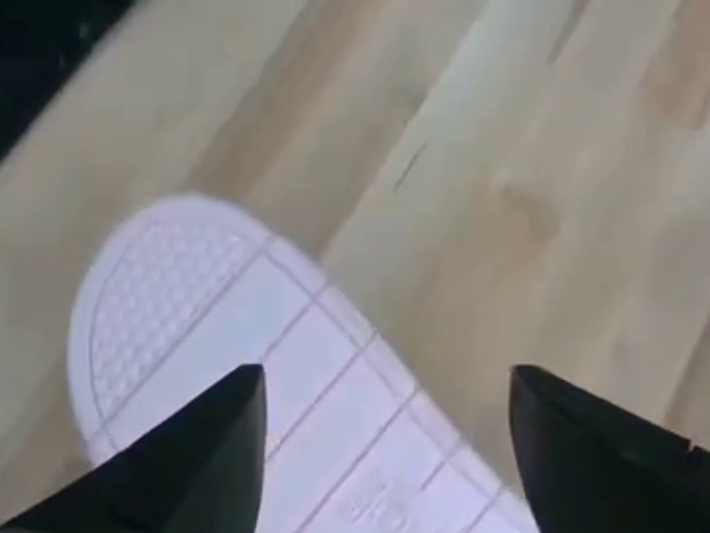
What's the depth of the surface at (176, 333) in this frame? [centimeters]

21.0 cm

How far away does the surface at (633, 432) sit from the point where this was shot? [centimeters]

7.8 cm

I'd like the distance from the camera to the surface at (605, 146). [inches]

12.9 in

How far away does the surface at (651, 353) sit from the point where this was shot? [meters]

0.307 m

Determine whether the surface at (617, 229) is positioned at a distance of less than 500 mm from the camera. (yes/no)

Yes

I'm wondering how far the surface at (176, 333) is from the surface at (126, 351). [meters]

0.017 m

